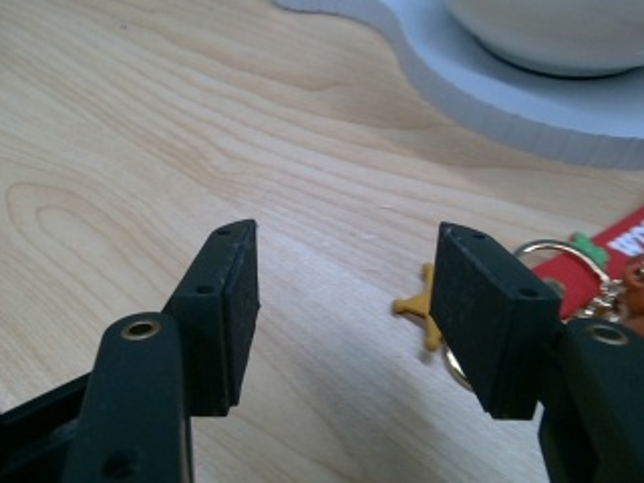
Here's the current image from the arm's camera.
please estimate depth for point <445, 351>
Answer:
128 millimeters
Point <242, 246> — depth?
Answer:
91 millimeters
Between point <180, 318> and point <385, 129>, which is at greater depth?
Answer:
point <385, 129>
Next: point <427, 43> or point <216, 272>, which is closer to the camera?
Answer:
point <216, 272>
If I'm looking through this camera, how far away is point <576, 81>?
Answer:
177 millimeters
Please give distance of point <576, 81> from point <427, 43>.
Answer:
63 millimeters
